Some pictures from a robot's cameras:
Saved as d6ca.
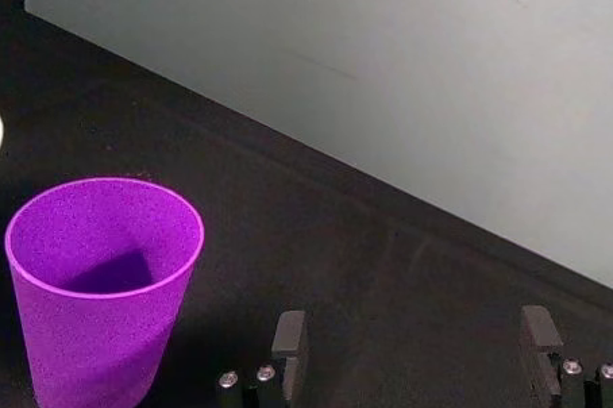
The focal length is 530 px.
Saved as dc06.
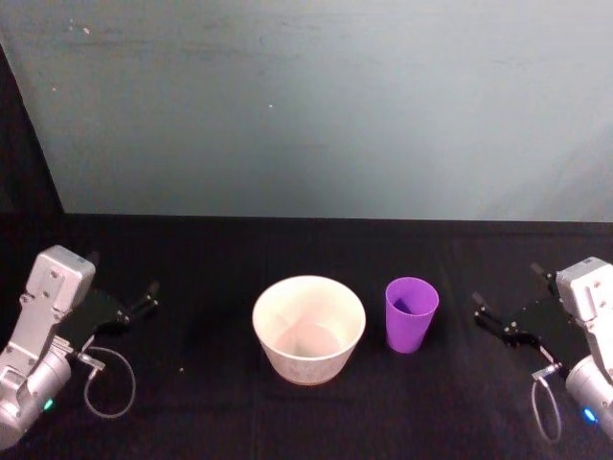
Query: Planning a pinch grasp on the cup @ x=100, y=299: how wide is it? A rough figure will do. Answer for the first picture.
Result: 2 in
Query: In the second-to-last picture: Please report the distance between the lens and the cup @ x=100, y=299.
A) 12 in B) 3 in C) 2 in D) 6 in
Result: D
